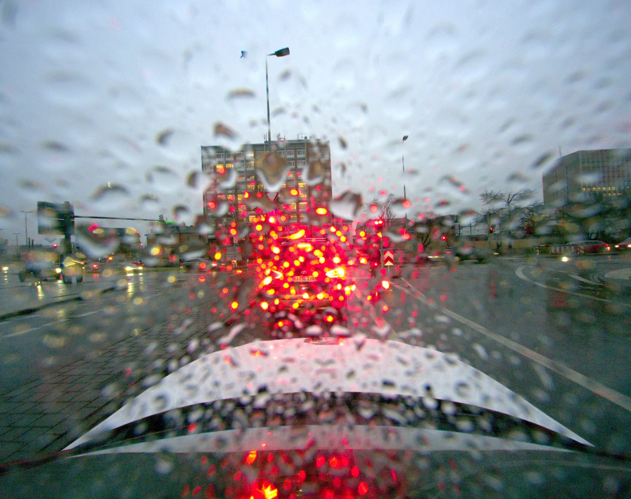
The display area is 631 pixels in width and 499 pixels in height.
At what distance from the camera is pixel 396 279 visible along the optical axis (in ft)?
40.2

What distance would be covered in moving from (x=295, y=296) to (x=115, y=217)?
24567 mm

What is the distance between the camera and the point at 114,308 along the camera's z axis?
729 centimetres

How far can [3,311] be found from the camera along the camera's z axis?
742 cm

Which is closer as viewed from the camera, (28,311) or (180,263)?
(28,311)

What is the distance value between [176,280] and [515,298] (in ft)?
203

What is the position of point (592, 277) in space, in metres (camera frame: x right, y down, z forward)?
(11.19, 1.20, 9.70)

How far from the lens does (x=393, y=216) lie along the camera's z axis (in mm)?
12312

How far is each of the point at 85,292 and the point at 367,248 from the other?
13.9 meters

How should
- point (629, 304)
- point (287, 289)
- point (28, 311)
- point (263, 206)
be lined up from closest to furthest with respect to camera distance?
1. point (287, 289)
2. point (629, 304)
3. point (28, 311)
4. point (263, 206)

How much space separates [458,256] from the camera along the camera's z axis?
20.3 metres

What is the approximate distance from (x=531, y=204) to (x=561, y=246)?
25668 millimetres

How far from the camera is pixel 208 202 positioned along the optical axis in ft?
258

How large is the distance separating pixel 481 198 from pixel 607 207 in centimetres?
2292

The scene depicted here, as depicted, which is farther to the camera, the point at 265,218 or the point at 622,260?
the point at 622,260

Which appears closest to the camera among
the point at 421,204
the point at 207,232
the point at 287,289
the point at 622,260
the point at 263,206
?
the point at 287,289

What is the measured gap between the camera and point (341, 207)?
1581 cm

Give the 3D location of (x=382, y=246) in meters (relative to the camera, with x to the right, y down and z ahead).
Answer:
(3.29, -0.07, 12.46)

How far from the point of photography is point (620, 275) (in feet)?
31.2

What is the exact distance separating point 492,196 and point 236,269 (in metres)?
48.1

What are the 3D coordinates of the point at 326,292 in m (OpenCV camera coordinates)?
(0.13, 0.88, 4.77)

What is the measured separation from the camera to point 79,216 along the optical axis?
18.8 metres

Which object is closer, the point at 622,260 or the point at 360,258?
the point at 360,258
